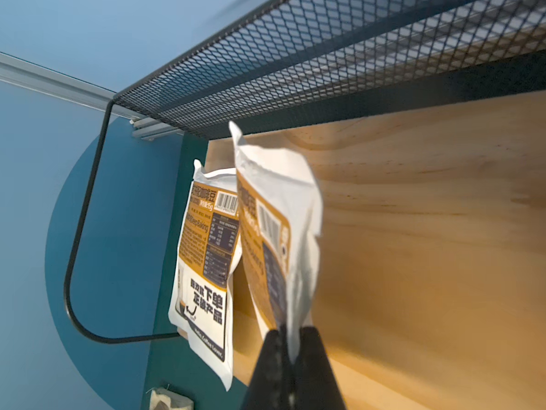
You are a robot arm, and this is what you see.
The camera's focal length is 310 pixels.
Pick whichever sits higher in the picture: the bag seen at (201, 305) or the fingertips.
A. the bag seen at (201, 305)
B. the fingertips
A
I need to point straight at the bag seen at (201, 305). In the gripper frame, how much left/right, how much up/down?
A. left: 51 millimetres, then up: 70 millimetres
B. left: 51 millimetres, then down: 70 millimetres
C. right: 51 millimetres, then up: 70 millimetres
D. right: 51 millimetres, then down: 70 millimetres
B
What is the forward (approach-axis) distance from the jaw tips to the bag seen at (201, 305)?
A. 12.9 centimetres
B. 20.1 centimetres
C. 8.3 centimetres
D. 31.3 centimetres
C
